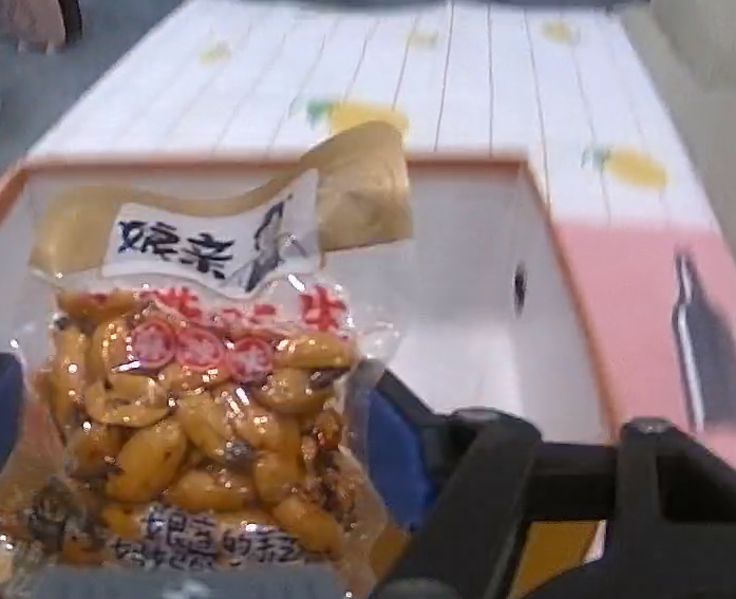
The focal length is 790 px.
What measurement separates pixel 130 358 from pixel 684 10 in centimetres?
97.8

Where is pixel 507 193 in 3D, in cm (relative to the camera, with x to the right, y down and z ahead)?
(7.9, -5.7, 43.7)

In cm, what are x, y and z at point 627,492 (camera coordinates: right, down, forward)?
(2.9, 2.2, 8.3)

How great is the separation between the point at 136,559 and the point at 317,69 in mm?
737

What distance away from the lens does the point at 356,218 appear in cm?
14.8

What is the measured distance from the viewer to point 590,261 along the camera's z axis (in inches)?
21.69

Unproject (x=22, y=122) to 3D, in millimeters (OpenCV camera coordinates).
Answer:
(-760, -388, 1603)

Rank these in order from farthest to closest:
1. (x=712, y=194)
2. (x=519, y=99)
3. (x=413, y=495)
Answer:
(x=519, y=99), (x=712, y=194), (x=413, y=495)

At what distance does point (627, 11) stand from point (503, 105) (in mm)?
417

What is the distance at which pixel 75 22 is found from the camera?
1932 mm

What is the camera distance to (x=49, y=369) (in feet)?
0.448

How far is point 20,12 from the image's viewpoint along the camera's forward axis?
6.193 ft

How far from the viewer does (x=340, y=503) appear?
0.136 m

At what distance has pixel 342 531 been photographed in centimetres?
13.6

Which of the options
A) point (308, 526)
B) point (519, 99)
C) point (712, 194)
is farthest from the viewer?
point (519, 99)

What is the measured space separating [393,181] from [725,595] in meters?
0.102

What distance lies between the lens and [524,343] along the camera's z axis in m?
0.437

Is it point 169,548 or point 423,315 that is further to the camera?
point 423,315

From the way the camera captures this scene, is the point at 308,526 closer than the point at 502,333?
Yes

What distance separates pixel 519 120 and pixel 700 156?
0.586 ft

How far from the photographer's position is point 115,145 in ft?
2.206

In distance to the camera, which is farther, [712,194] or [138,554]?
[712,194]

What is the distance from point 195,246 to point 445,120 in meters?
0.588
